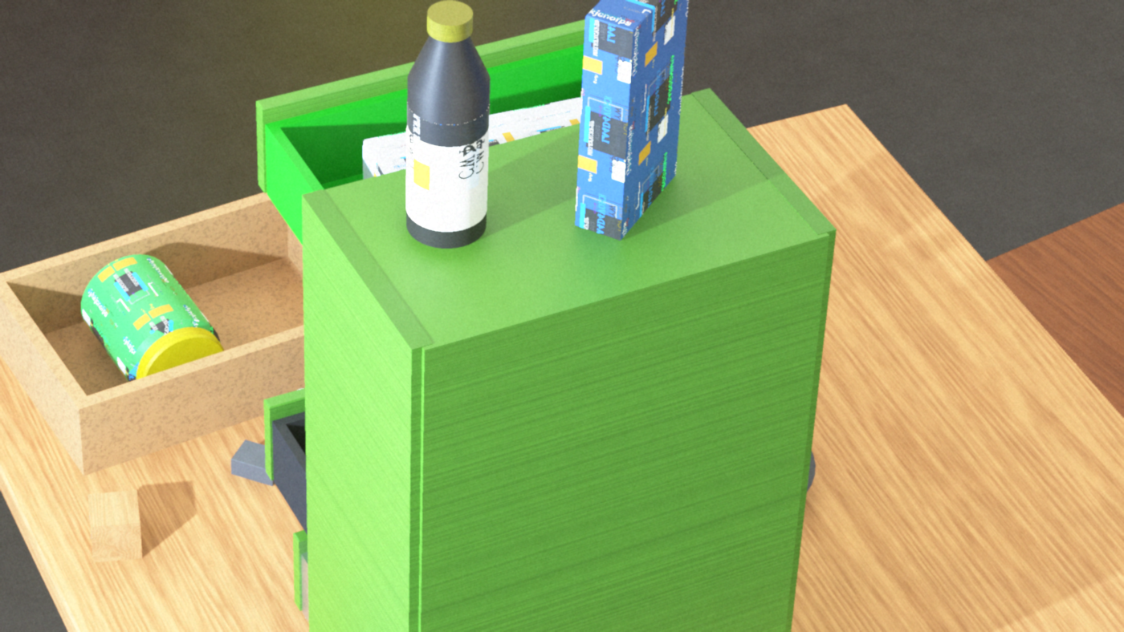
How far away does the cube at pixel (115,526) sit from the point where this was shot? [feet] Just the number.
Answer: 8.8
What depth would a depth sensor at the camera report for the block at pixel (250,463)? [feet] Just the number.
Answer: 9.1
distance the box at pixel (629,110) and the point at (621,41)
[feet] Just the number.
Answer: 0.2
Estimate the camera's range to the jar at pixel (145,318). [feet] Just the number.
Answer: 9.3
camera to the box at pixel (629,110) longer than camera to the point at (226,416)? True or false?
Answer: false
